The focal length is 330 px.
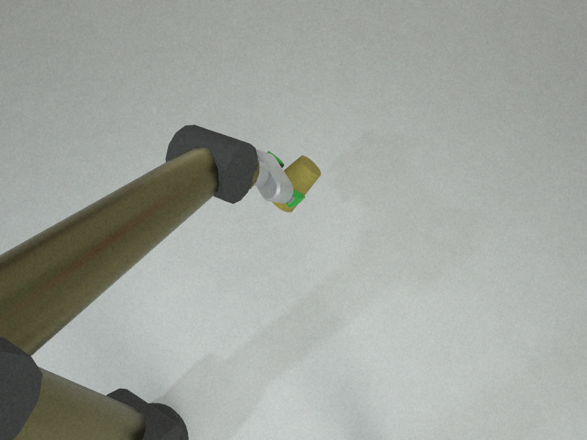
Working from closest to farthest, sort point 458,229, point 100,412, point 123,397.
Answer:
1. point 100,412
2. point 123,397
3. point 458,229

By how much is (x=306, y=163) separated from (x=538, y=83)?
4.884 ft

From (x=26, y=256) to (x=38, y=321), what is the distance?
2.10 inches

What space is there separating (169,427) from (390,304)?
0.498 meters

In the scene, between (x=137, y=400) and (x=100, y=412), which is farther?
(x=137, y=400)

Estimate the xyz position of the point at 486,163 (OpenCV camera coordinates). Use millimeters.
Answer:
(652, -189, 1113)

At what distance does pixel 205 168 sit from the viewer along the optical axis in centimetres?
46.4

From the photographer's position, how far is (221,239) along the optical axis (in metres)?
0.866

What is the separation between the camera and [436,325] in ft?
2.367

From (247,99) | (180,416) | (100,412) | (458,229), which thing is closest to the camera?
(100,412)

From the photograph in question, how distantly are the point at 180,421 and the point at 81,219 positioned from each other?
1.390 feet

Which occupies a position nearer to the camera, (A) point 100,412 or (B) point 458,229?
(A) point 100,412

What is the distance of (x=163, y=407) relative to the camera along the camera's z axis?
0.571m

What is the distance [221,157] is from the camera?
489 mm

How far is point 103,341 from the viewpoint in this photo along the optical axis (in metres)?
0.680

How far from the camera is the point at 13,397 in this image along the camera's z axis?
0.217 m

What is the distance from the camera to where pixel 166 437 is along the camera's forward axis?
46.5 centimetres

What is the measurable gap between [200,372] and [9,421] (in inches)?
17.88

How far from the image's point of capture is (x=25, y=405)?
8.96 inches

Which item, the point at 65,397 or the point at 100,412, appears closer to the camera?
the point at 65,397

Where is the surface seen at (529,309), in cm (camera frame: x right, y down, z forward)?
(54.0, 20.4, 75.5)

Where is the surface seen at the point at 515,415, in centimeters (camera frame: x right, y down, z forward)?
(41.0, 36.1, 60.9)

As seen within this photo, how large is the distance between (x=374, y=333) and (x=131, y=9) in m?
2.388
